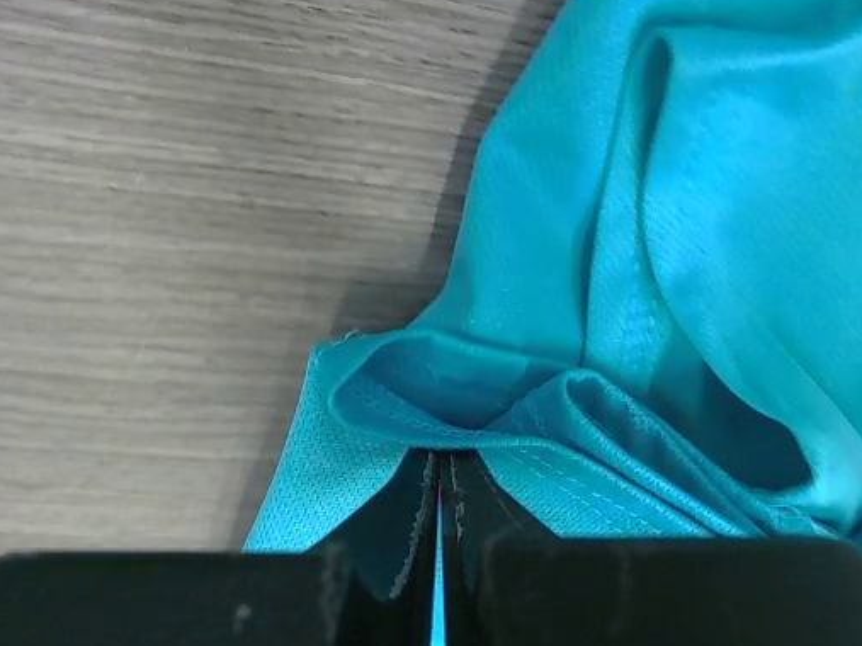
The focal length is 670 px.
### Sideways move to line up with the cloth @ (716, 315), please. Measure in metres. Use signs: + is right.
+0.058

